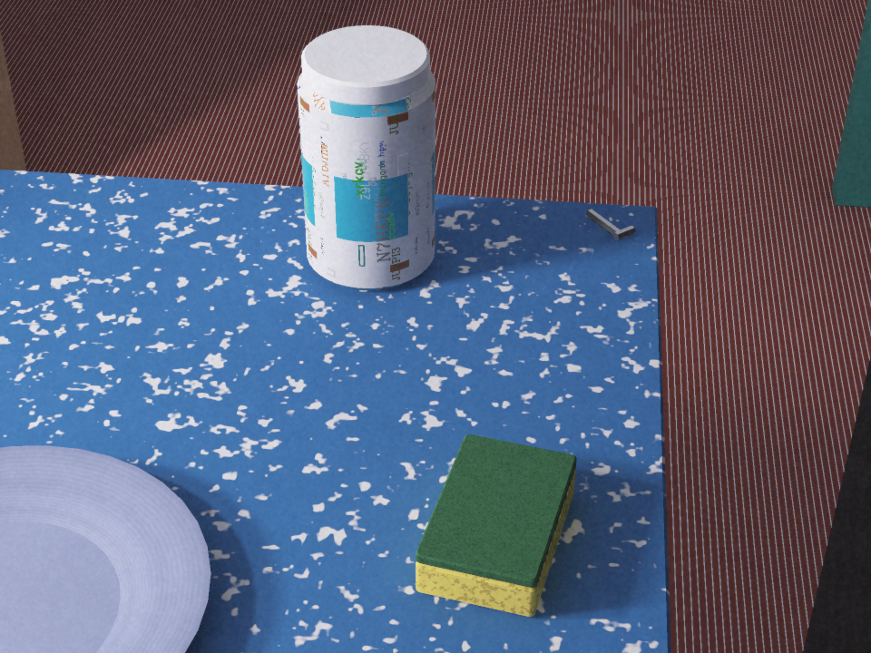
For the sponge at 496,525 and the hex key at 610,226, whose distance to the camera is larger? the hex key
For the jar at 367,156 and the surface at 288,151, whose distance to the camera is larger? the surface at 288,151
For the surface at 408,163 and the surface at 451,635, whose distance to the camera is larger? the surface at 408,163
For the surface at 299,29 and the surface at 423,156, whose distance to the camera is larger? the surface at 299,29
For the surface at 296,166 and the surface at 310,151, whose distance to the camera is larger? the surface at 296,166
